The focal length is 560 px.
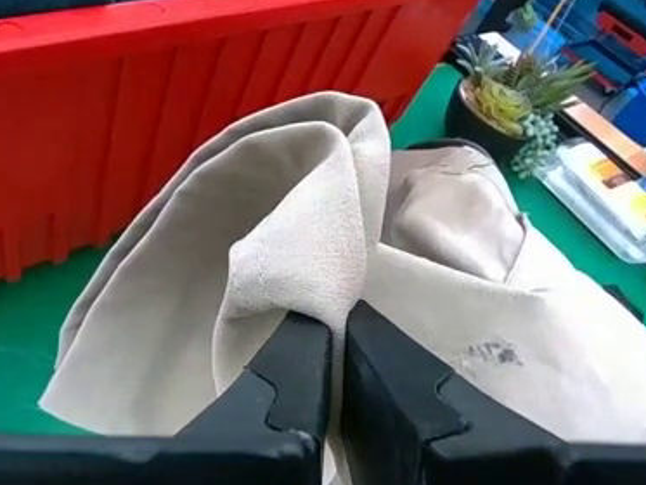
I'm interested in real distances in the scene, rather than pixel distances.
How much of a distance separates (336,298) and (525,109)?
0.579 meters

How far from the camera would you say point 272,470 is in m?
0.035

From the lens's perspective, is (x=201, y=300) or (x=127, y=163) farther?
(x=127, y=163)

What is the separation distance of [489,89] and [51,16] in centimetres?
49.9

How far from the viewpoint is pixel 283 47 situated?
1.097 ft

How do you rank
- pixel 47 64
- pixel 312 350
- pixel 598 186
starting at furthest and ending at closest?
pixel 598 186 → pixel 47 64 → pixel 312 350

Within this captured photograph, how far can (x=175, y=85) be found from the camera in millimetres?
297

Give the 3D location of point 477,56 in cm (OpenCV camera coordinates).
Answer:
(16.8, -20.6, 63.5)

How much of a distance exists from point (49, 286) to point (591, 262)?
0.526m

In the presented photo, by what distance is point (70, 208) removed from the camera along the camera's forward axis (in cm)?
33.0

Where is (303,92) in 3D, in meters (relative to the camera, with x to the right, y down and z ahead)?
(-0.015, -0.108, 0.401)

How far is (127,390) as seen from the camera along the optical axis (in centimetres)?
15.2

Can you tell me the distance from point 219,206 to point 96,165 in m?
0.203

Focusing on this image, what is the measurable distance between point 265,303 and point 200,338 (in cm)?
5.6

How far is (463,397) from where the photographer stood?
0.222 feet

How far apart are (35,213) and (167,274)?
0.212 m

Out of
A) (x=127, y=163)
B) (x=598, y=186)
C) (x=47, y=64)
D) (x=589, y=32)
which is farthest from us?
(x=589, y=32)

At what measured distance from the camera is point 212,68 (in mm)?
305

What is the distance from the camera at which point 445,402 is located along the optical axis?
0.066m

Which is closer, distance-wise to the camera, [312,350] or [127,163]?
[312,350]

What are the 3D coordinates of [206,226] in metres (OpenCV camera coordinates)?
(-0.030, -0.004, 0.142)

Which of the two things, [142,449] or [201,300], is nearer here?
[142,449]

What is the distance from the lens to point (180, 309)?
5.86 inches
